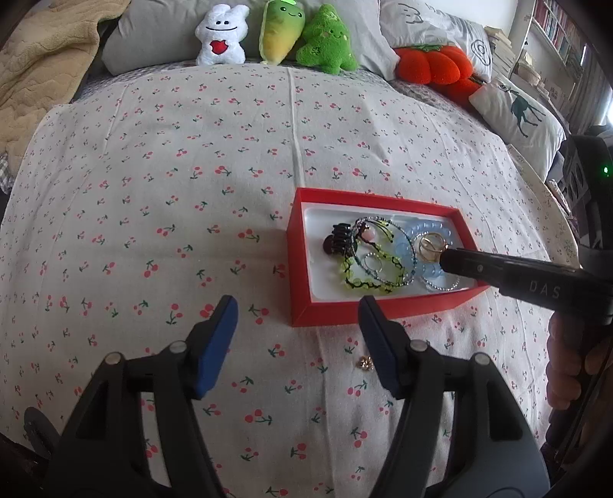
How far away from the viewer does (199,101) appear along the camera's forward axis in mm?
284

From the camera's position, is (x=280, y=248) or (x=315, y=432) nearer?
(x=315, y=432)

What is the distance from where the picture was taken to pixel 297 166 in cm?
26.0

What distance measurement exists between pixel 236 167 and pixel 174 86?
0.717 feet

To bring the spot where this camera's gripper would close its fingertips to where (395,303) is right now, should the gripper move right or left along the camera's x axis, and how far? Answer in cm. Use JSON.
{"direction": "right", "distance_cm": 6.7}

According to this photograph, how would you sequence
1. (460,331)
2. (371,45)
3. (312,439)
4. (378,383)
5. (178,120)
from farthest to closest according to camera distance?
(371,45) > (178,120) > (460,331) > (378,383) > (312,439)

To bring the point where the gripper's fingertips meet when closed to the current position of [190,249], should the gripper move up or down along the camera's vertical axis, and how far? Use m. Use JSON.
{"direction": "up", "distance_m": 0.028}

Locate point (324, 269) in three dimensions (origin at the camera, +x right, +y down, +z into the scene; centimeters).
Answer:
(2.0, 1.9, 16.3)

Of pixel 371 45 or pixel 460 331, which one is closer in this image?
pixel 460 331

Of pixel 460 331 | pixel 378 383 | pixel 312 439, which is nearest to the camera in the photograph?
pixel 312 439

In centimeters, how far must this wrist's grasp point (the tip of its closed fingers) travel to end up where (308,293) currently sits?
0.9

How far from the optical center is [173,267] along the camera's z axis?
175mm

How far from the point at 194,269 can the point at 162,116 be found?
25.3 cm

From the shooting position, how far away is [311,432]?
0.128 metres

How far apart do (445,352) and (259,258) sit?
0.198 m

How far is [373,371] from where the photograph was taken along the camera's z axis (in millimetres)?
161

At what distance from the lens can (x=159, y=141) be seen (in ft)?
0.829

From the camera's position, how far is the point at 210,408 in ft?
0.411

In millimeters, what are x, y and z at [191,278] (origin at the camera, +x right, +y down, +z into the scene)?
(-83, 30, 174)

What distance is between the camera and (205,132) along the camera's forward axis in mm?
276

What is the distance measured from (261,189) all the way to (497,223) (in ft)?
1.253

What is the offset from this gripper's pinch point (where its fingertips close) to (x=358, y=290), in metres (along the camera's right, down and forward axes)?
(0.044, -0.001, 0.027)

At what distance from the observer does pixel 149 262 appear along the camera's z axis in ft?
0.569

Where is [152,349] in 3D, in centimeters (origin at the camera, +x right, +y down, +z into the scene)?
(-10.6, 8.0, 13.7)

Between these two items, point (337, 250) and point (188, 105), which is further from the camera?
point (188, 105)

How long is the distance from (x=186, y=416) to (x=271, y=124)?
0.331 meters
